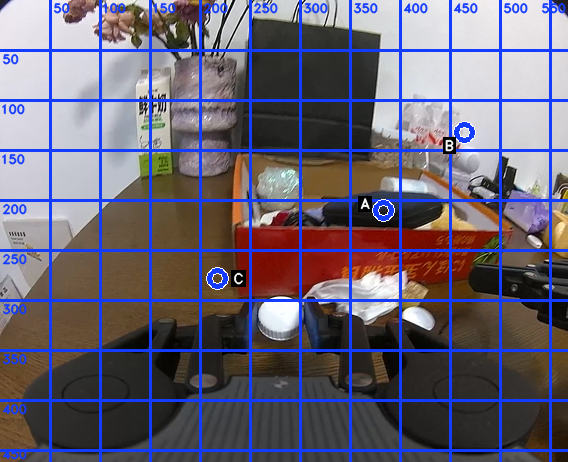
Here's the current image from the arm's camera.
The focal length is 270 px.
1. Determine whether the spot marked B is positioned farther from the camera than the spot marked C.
Yep.
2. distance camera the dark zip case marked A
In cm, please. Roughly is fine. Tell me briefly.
The depth is 22 centimetres.
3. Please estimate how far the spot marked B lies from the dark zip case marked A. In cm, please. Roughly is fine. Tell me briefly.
~65 centimetres
